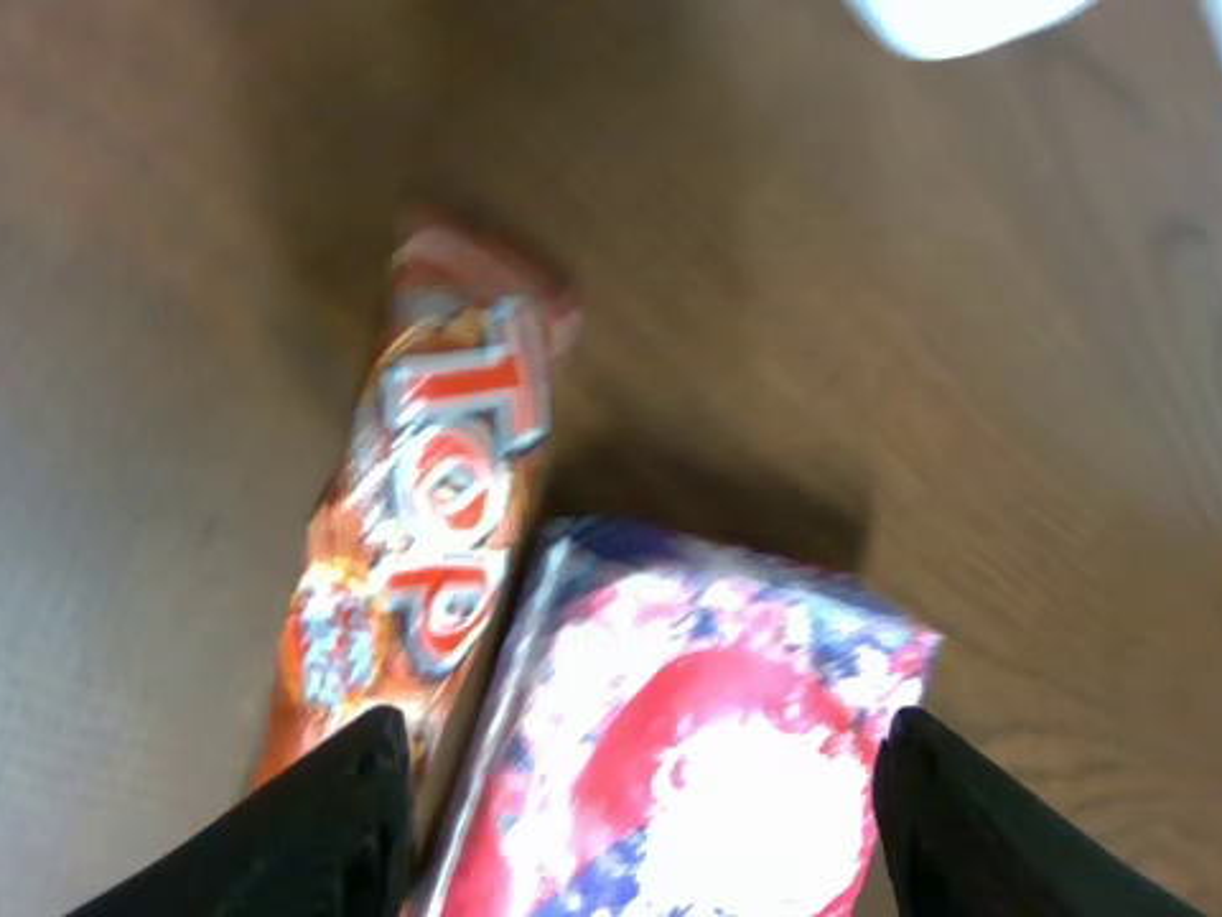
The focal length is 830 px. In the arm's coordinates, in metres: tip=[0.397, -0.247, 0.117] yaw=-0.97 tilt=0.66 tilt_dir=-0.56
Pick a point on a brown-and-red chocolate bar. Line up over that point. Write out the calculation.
Brown-and-red chocolate bar: pixel (428, 495)
Going straight down, the gripper lands at: (344, 520)
Gap right in the image ≈ 0.016 m
Gap up in the image ≈ 0.006 m
Image right, in the arm's axes = (cos(yaw), sin(yaw)) = (cos(-0.97), sin(-0.97)) = (0.565, -0.825)
Image up, in the arm's axes = (-sin(yaw), cos(yaw)) = (0.825, 0.565)
Move = gap right * image right + gap up * image up = 0.016 * (0.565, -0.825) + 0.006 * (0.825, 0.565) = (0.014, -0.010) m
Target = tip + move = (0.397, -0.247) + (0.014, -0.010) = (0.411, -0.257) m
Distance to move = sqrt(0.014^2 + (-0.010)^2) = 0.017 m
Lined up before moving (within 0.02 m)? 0.017 < 0.02, so yes
